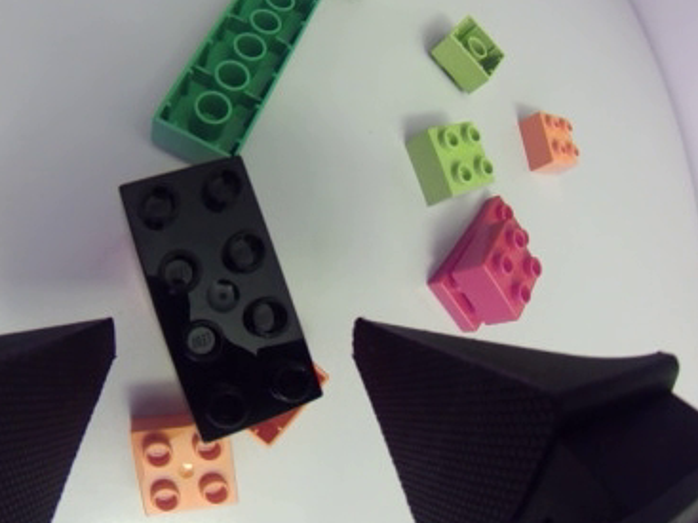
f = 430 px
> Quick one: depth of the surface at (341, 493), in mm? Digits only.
163
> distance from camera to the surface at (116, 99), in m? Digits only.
0.139
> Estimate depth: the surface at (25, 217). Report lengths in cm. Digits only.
11.9
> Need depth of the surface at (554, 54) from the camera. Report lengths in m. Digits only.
0.292
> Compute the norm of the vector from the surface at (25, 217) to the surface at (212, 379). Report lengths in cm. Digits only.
9.5
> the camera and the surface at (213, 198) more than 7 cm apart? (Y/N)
Y
